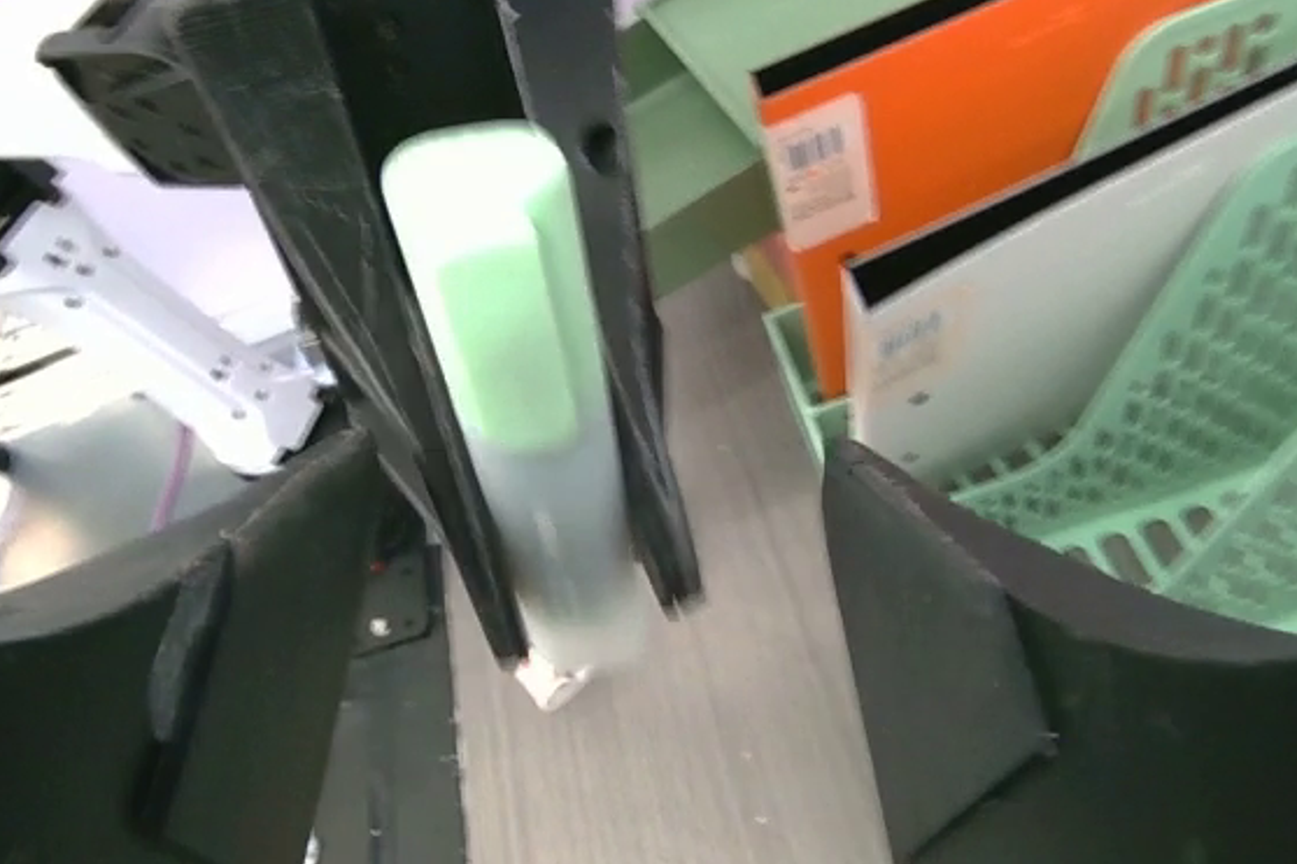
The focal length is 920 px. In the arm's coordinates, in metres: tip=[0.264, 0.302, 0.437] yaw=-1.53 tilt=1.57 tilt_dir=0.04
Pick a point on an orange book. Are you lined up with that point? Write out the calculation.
Orange book: pixel (909, 119)
Spot straight below the gripper: (598, 460)
Gap right in the picture ~ 0.088 m
Gap up in the picture ~ 0.231 m
Picture right, in the arm's axes = (cos(yaw), sin(yaw)) = (cos(-1.53), sin(-1.53)) = (0.041, -0.999)
Picture up, in the arm's axes = (-sin(yaw), cos(yaw)) = (0.999, 0.041)
Move = gap right * picture right + gap up * picture up = 0.088 * (0.041, -0.999) + 0.231 * (0.999, 0.041) = (0.234, -0.078) m
Target = tip + move = (0.264, 0.302) + (0.234, -0.078) = (0.498, 0.224) m
Distance to move = sqrt(0.234**2 + (-0.078)**2) = 0.247 m
Lined up (within 0.02 m)? 0.247 >= 0.02, so no
